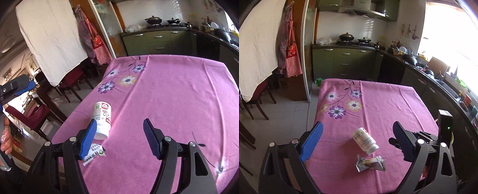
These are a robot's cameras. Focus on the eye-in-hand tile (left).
Which is farther from the spot the photo was taken from, the surface at [137, 36] or the bottle seen at [102, 117]?

the surface at [137, 36]

Which is the more faraway one, the surface at [80, 42] or the wrapper seen at [93, 155]?

the surface at [80, 42]

From this vantage point, how far off is the surface at [92, 70] (centimetres)?

around 221.6 cm

Depth ordering question: the surface at [58, 145] in front of the surface at [131, 152] relative to the camera?

yes

The surface at [111, 176] is how far from the camera (centimetres)?

around 12.6 cm

Report the depth value at the surface at [187, 45]. (in centimetres)

around 108.7 cm

How far are the bottle seen at [102, 117] and the wrapper seen at [93, 155] from each other (centimetres)?

around 8.1 cm

